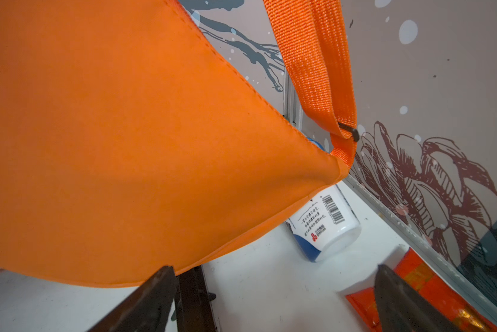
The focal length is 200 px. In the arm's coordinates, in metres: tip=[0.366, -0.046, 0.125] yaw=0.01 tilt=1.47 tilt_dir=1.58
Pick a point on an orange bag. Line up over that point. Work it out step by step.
Orange bag: pixel (112, 138)
Spot straight below the gripper: below the image
Gap right in the image: about -0.078 m
Gap up in the image: about 0.032 m
Image right, in the arm's axes = (cos(yaw), sin(yaw)) = (cos(0.01), sin(0.01)) = (1.000, 0.010)
Image up, in the arm's axes = (-sin(yaw), cos(yaw)) = (-0.010, 1.000)
Move = gap right * image right + gap up * image up = -0.078 * (1.000, 0.010) + 0.032 * (-0.010, 1.000) = (-0.078, 0.031) m
Goal = tip + move = (0.366, -0.046) + (-0.078, 0.031) = (0.288, -0.015) m
Length of the move = sqrt((-0.078)^2 + 0.031^2) = 0.084 m
Lined up to begin with (within 0.02 m)? 0.084 >= 0.02, so no
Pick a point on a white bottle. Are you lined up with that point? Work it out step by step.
White bottle: pixel (324, 226)
Spot straight below the gripper: below the image
Gap right in the image: about 0.047 m
Gap up in the image: about 0.076 m
Image right, in the arm's axes = (cos(yaw), sin(yaw)) = (cos(0.01), sin(0.01)) = (1.000, 0.010)
Image up, in the arm's axes = (-sin(yaw), cos(yaw)) = (-0.010, 1.000)
Move = gap right * image right + gap up * image up = 0.047 * (1.000, 0.010) + 0.076 * (-0.010, 1.000) = (0.046, 0.076) m
Goal = tip + move = (0.366, -0.046) + (0.046, 0.076) = (0.412, 0.030) m
Length of the move = sqrt(0.046^2 + 0.076^2) = 0.089 m
Lined up (within 0.02 m)? 0.089 >= 0.02, so no
